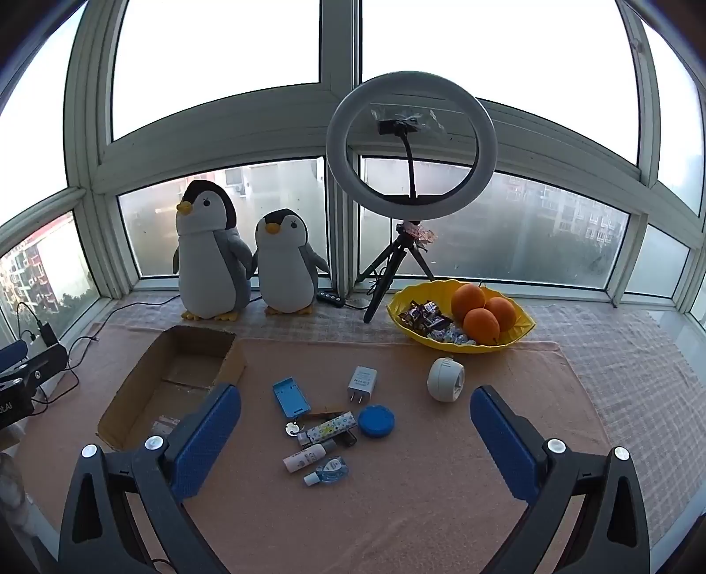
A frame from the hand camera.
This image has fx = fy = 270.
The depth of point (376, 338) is 20.2 in.
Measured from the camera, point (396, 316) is 20.0 in away.
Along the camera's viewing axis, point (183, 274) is 20.1 in out.
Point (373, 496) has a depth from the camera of 10.7 in.
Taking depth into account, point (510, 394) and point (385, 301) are 13.2 in apart.
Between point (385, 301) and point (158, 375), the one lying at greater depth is point (385, 301).
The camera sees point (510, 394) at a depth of 15.2 in.
